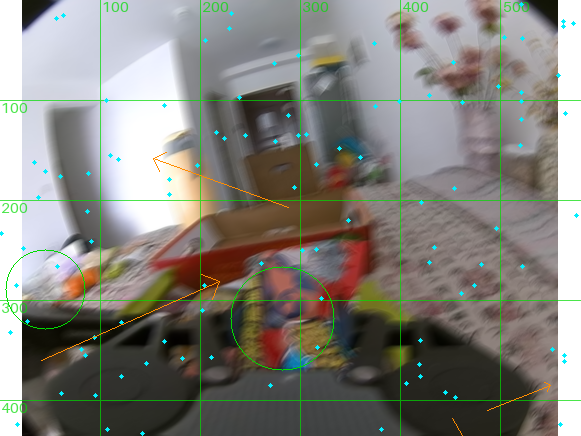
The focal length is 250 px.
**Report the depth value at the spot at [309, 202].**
Estimated at 0.51 meters.

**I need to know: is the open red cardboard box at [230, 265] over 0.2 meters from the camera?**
yes

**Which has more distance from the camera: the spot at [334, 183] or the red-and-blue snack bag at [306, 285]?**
Looks like the spot at [334, 183].

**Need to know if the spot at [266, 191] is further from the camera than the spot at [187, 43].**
no

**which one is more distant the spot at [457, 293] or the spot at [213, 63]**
That would be the spot at [213, 63].

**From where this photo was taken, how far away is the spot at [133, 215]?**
I'd estimate 3.06 meters.

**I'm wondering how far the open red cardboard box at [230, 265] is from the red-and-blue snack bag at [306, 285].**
Somewhere around 0.21 meters.

